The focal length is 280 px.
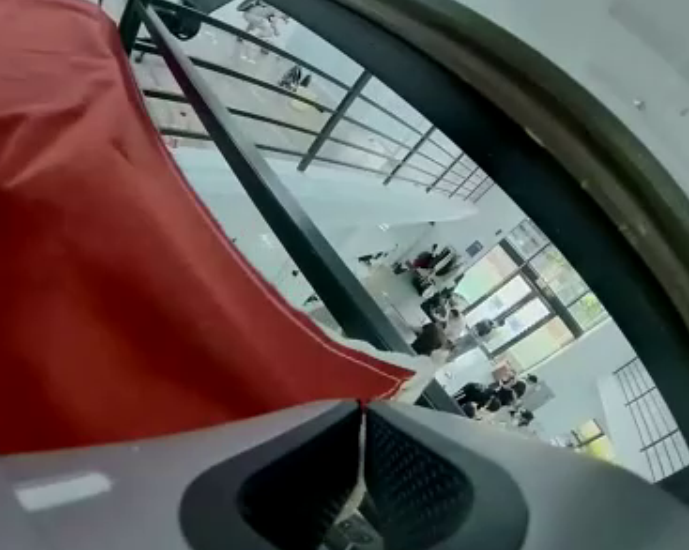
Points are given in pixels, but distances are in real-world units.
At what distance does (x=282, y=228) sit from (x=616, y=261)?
0.905 ft

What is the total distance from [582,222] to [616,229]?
19 mm

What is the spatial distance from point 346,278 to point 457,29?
219 millimetres

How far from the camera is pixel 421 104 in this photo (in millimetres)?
169

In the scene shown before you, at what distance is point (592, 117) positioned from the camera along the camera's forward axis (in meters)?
0.11

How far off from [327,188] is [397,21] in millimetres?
2062

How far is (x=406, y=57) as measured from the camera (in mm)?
160

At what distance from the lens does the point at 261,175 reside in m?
0.30

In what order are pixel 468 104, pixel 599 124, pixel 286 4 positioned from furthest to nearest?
pixel 286 4 → pixel 468 104 → pixel 599 124

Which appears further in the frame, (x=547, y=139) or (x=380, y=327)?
(x=380, y=327)

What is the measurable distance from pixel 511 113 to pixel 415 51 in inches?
3.08

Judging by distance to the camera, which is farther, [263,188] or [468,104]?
[263,188]

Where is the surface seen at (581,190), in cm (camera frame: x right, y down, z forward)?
(12.6, -4.4, 12.0)

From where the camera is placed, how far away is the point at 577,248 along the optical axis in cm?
13.2

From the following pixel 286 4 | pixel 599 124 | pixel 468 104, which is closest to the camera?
pixel 599 124

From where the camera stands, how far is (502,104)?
131 millimetres

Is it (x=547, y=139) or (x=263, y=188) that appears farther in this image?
(x=263, y=188)

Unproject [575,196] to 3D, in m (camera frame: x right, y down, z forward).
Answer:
(0.125, -0.042, 0.123)

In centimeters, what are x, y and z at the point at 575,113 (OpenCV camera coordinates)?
(12.1, -8.5, 10.9)

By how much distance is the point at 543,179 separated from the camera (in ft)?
0.44

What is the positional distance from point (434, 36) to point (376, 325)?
0.23 metres

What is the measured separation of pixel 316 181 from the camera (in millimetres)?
2055

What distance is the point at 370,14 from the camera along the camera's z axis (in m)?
0.16
